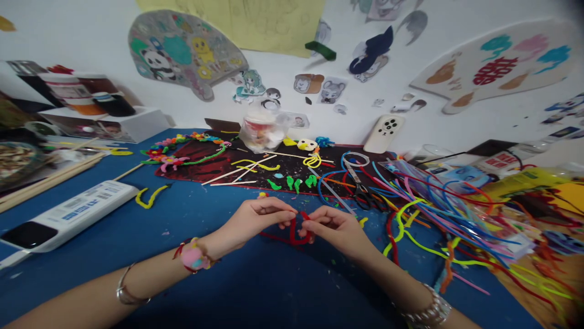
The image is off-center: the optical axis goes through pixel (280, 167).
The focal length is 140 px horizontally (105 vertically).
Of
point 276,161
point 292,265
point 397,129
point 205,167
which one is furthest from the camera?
point 397,129

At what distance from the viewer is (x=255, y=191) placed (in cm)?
34.4

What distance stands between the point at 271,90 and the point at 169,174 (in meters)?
0.426

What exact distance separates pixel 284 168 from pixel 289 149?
133mm

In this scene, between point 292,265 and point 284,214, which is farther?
point 292,265

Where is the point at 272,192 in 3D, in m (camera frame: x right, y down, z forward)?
(-0.020, 0.080, 0.349)

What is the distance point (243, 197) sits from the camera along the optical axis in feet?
1.077

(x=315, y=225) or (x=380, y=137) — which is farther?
(x=380, y=137)

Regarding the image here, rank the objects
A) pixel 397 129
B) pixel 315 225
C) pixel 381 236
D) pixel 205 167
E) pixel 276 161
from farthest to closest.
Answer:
pixel 397 129 → pixel 276 161 → pixel 205 167 → pixel 381 236 → pixel 315 225

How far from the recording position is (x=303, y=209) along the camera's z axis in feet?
1.054

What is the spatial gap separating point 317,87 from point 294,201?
434 mm

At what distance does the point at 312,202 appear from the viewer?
0.339m

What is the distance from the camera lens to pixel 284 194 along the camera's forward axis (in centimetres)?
34.8

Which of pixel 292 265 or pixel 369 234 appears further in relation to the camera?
pixel 369 234

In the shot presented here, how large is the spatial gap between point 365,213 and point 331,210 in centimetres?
16.9

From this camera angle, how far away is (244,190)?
344 millimetres

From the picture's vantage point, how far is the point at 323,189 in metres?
0.371

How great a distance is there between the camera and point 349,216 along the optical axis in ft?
0.706

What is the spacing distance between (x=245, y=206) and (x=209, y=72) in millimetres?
500

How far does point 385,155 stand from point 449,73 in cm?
30.8

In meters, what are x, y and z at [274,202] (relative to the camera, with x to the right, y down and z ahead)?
(-0.010, 0.069, 0.221)

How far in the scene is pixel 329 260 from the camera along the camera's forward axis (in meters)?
0.244

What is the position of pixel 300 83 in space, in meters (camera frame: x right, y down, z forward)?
(0.056, -0.328, 0.421)
